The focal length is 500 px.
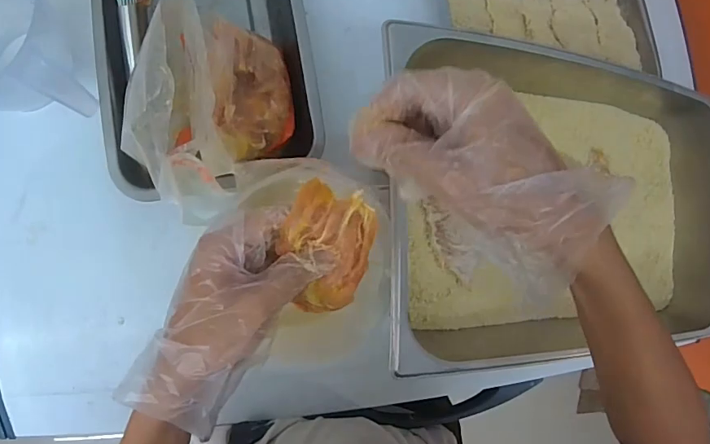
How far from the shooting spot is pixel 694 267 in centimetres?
62.3

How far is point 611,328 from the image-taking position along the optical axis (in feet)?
0.898

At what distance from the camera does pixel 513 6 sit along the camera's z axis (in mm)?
603

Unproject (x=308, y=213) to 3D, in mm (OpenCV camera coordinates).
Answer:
(-29, -5, 307)

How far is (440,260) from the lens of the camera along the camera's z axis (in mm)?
558

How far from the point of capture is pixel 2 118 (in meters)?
0.468

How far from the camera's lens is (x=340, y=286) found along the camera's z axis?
12.75 inches

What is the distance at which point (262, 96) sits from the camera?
0.466m

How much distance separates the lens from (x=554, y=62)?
19.87 inches

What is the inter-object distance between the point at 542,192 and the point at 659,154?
574mm

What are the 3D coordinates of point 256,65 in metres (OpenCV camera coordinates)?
(-0.087, -0.149, 0.450)

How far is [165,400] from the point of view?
0.918ft

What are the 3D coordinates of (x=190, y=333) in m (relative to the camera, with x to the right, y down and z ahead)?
(-0.102, 0.069, 0.292)
